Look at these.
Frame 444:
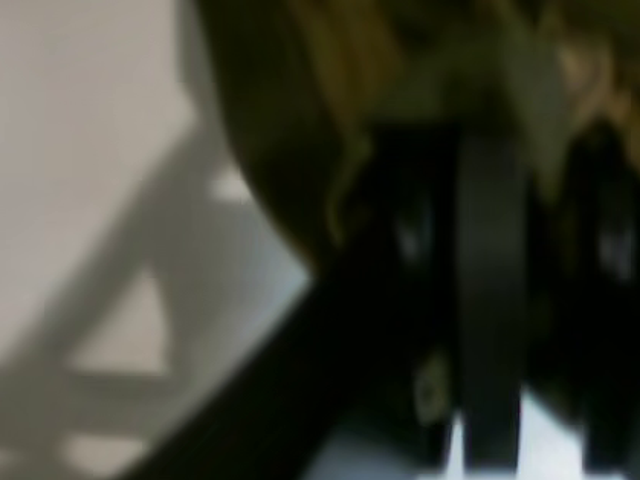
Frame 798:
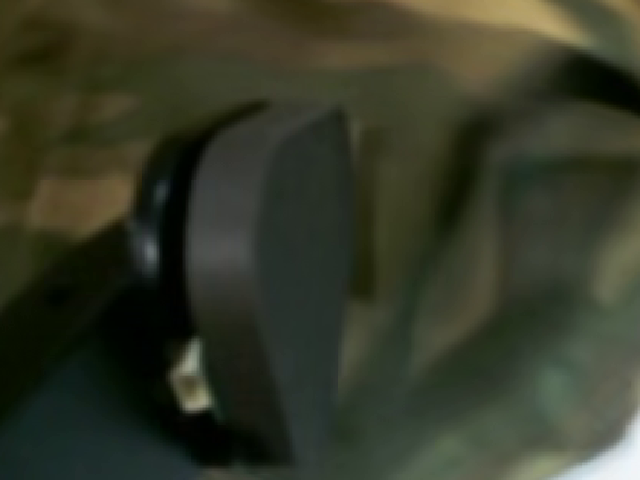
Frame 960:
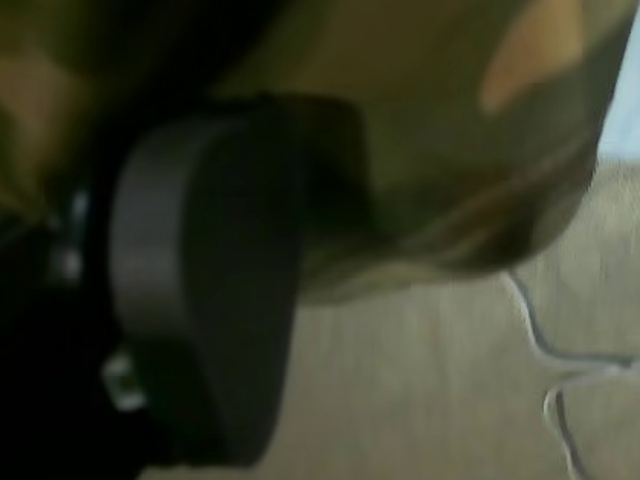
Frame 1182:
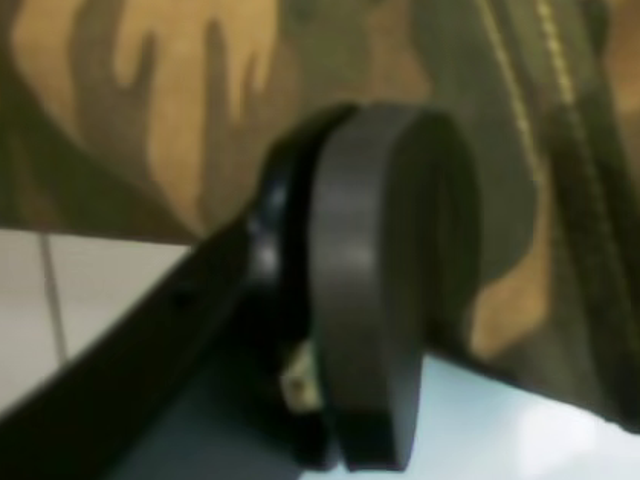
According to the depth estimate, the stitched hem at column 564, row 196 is 4.3 inches from the camera.
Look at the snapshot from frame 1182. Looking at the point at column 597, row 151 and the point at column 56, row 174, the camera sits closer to the point at column 597, row 151.
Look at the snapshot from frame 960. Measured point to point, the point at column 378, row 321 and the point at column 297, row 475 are 15.4 inches apart.
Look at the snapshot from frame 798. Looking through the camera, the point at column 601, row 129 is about 5.9 inches away.
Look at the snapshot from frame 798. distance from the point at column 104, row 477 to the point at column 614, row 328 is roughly 4.1 inches
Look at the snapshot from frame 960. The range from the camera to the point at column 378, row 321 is 44.7 inches.
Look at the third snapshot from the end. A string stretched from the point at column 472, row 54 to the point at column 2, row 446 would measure 4.3 inches.
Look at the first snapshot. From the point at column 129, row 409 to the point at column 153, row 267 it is 1.1 inches.
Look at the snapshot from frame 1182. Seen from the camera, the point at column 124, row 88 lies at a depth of 5.7 inches.
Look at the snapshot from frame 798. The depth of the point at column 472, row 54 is 6.0 inches.
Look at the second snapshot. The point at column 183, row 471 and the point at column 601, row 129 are 3.8 inches apart.
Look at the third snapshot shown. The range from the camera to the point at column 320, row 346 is 47.3 inches.
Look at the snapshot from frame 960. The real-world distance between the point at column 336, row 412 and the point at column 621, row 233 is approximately 21.5 inches.
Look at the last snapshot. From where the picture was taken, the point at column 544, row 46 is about 4.2 inches away.
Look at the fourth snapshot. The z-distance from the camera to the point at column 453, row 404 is 5.9 inches.
